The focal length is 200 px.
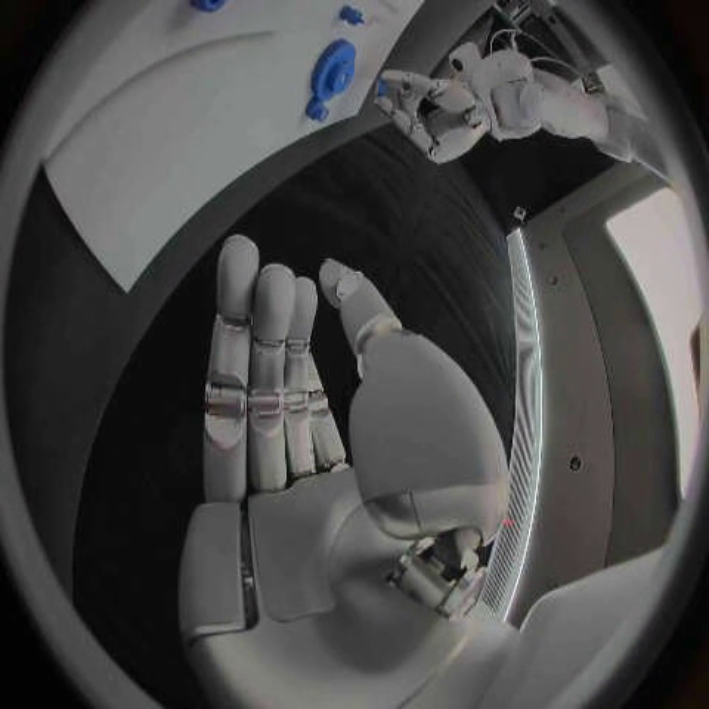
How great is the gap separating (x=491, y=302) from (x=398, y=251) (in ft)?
3.19

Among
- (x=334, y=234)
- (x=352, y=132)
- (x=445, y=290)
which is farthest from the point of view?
(x=445, y=290)

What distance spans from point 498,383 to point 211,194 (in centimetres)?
160.6

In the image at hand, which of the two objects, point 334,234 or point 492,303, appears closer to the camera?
point 334,234

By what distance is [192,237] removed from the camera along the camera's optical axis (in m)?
0.15

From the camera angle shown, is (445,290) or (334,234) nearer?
(334,234)

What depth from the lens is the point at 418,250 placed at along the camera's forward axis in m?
0.98

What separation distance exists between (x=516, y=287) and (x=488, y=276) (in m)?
0.73

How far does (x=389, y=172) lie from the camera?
1.00 meters

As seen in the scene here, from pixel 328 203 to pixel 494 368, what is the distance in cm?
131.8

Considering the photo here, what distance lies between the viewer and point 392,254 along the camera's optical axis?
2.900 feet

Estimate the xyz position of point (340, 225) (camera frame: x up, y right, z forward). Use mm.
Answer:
(432, -36, 772)

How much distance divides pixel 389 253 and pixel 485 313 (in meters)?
0.88

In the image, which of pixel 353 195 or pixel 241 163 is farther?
pixel 353 195

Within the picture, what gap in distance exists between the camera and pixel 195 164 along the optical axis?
97 mm

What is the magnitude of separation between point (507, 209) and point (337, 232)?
2.54 metres

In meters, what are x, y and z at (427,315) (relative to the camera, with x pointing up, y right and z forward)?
(0.151, 0.384, 0.926)

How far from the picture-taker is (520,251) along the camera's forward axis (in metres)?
1.77

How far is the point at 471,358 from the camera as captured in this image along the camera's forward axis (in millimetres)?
1054

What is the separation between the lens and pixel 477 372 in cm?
106.1

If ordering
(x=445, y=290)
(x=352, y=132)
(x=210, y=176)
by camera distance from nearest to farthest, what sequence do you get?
(x=210, y=176)
(x=352, y=132)
(x=445, y=290)

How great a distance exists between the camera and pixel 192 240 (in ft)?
0.52

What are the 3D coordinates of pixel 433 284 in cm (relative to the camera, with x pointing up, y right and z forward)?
(29.8, 45.2, 98.9)
